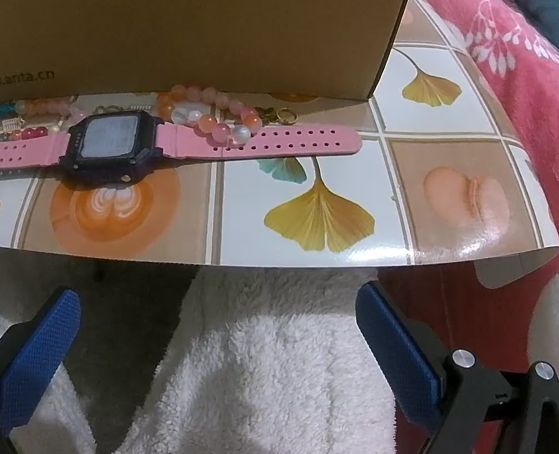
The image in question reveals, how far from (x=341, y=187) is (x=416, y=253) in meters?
0.05

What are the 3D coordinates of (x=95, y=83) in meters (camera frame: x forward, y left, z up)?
(0.171, 0.110, 0.087)

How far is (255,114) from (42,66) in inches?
5.24

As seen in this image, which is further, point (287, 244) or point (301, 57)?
point (301, 57)

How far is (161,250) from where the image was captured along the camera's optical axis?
0.14 meters

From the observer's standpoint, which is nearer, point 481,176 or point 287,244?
point 287,244

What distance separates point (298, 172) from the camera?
169 millimetres

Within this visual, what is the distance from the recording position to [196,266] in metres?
0.14

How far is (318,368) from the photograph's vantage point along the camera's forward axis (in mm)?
179

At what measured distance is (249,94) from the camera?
19.3 cm

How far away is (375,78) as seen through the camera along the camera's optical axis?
0.19 m

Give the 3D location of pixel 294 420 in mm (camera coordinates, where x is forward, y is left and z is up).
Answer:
(166, -13, -106)

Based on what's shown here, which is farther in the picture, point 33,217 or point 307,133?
point 307,133

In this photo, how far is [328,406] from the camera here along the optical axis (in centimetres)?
17.1

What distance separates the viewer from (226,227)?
0.15 meters

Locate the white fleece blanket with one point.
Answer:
[274, 382]

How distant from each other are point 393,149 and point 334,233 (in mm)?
68

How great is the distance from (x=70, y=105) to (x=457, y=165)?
9.29 inches
